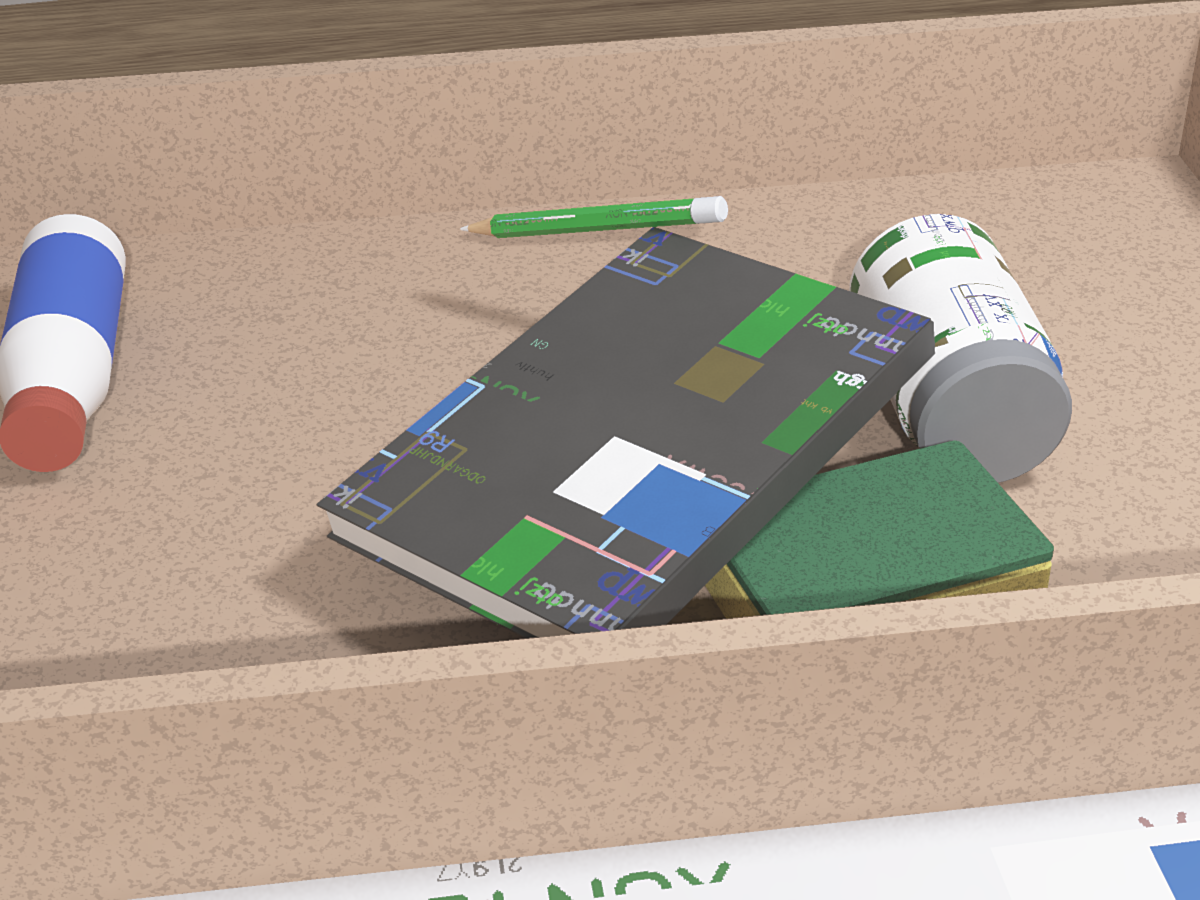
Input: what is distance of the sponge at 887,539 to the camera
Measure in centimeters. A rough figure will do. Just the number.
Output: 64
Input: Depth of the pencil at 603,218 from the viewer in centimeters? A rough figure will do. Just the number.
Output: 76
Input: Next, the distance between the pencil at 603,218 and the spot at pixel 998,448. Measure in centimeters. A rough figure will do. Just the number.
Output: 18
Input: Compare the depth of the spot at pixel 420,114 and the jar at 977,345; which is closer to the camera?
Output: jar at 977,345
